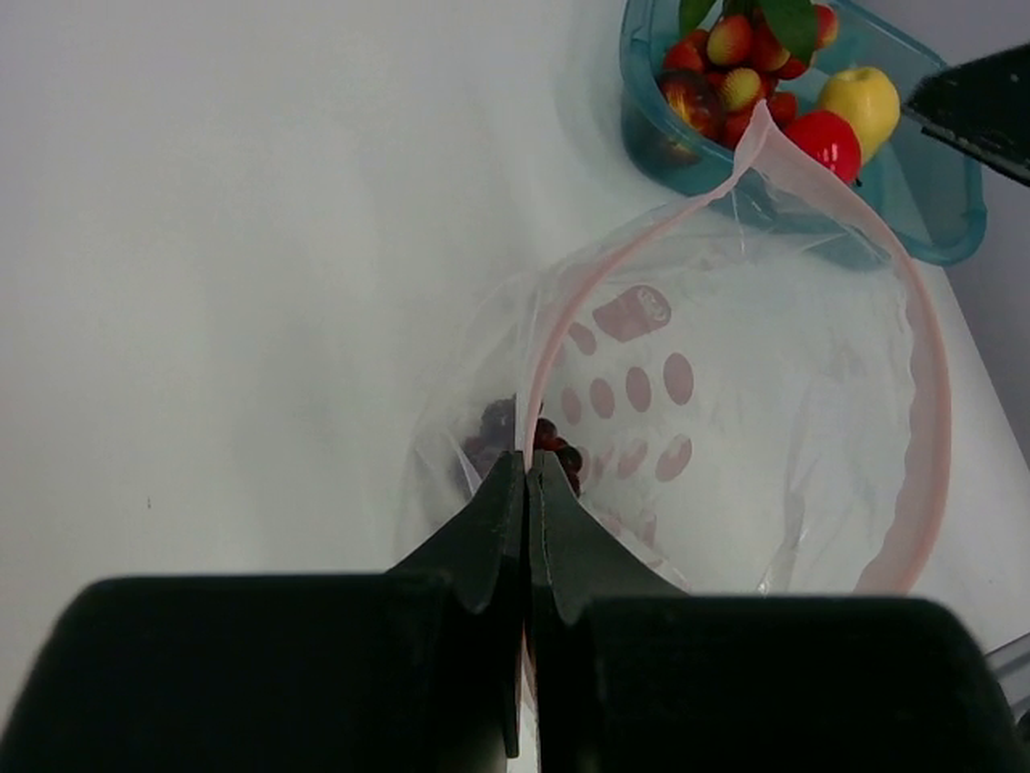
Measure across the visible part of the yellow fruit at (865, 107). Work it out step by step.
Actual size ≈ 7.7 cm
Opposite edges: (839, 73), (889, 138)
Apparent size = √((889 - 839)² + (138 - 73)²) = 82 px
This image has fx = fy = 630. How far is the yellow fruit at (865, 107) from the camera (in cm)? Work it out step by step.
Depth = focal length · actual size / apparent size = 630 · 7.7 / 82 = 59.2 cm
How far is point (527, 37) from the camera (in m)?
0.559
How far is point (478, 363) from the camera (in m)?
0.452
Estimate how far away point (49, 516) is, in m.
0.343
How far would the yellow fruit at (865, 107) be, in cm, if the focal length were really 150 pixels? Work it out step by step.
Depth = focal length · actual size / apparent size = 150 · 7.7 / 82 = 14.1 cm
